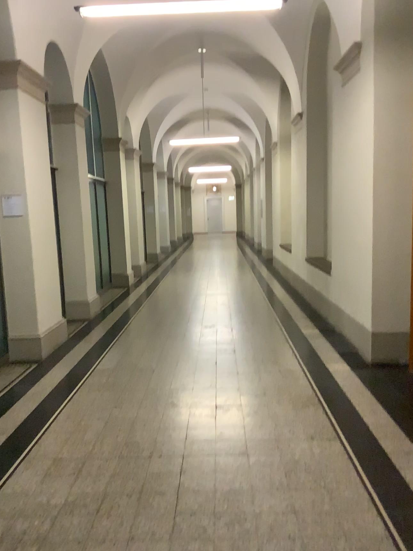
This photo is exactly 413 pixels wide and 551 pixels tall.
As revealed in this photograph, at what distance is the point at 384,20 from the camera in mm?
4511

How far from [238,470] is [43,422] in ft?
5.17

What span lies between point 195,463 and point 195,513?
513 millimetres

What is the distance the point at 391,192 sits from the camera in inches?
186

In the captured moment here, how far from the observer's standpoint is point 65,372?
190 inches

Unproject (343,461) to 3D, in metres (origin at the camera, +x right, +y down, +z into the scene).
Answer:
(0.82, 1.11, 3.04)

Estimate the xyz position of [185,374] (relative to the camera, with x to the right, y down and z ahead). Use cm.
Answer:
(-19, 91, 466)

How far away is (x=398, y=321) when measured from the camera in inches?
191

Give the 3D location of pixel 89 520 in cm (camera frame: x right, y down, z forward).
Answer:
(-58, 121, 250)

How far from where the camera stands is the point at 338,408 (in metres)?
3.84

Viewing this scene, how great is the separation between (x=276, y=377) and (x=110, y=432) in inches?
65.4

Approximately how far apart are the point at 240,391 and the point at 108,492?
1.70 m

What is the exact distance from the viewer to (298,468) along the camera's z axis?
9.73 ft

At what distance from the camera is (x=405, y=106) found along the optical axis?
459 centimetres

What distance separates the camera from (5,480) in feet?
9.47

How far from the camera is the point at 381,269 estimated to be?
189 inches

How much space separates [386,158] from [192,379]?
8.73 ft
